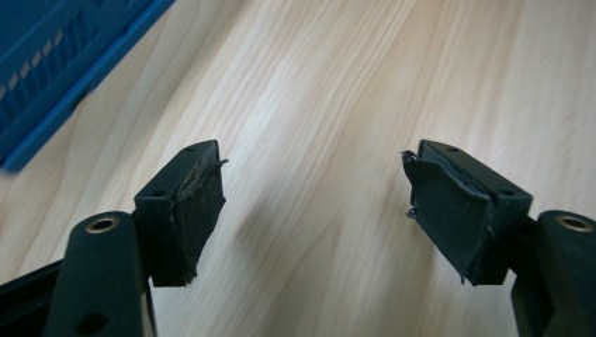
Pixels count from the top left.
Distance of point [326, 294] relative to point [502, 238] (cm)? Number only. 5.6
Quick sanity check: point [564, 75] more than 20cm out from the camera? no
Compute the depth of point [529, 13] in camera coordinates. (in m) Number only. 0.136
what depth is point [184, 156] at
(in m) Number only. 0.088
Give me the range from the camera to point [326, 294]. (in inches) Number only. 4.0
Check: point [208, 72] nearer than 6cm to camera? no
